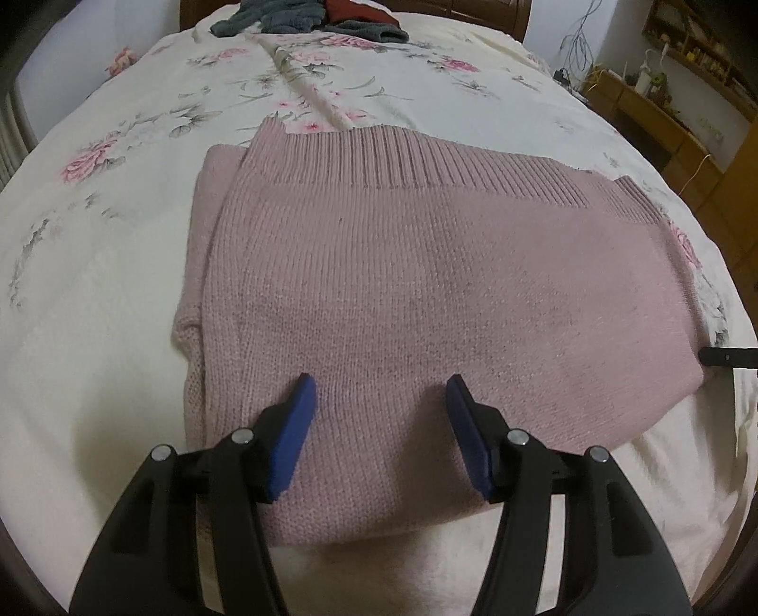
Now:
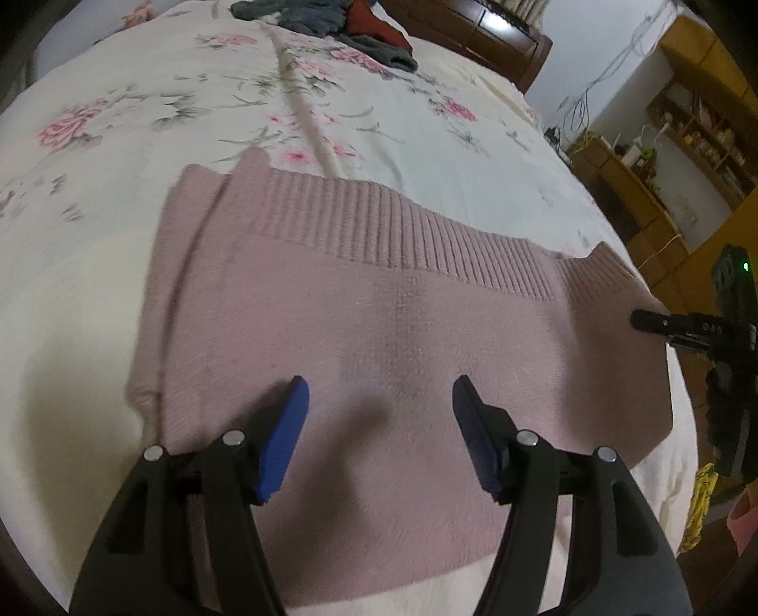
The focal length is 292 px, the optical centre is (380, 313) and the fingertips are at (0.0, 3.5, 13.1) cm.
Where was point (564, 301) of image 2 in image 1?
[602, 209]
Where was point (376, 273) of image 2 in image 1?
[404, 194]
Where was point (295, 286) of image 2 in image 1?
[327, 214]
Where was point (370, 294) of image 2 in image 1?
[402, 211]
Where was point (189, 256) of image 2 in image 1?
[221, 210]
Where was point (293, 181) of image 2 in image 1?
[310, 139]
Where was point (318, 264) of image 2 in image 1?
[344, 195]
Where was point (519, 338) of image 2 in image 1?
[561, 238]
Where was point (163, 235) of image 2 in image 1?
[197, 204]
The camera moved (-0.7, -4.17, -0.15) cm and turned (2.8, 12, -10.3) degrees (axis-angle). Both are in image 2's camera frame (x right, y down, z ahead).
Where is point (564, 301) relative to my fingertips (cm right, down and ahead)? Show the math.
Match in image 1: (602, 209)
Lens distortion: too large to triangulate
Depth ~ 25.0 cm
Right of the camera ~ 18.5 cm
Down from the camera ~ -1.2 cm
Offset = (right, down, depth) - fingertips = (18.5, -1.2, 25.0) - (0.0, 3.5, 13.1) = (18.5, -4.7, 11.9) cm
Is that point where the fingertips would close? no
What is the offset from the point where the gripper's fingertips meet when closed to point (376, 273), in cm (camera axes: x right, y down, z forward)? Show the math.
Match in image 1: (404, 194)
Lens distortion: too large to triangulate
Depth ~ 18.2 cm
Right of the camera = (x - centre x) * depth / focal length = (376 - 380) * 18.2 / 292 = -0.2 cm
Down from the camera = (y - centre y) * depth / focal length = (273 - 313) * 18.2 / 292 = -2.5 cm
Offset = (right, down, depth) - fingertips = (-0.2, -2.5, 18.2) - (0.0, 3.5, 13.1) = (-0.2, -6.0, 5.1) cm
Is that point where the fingertips would close? no
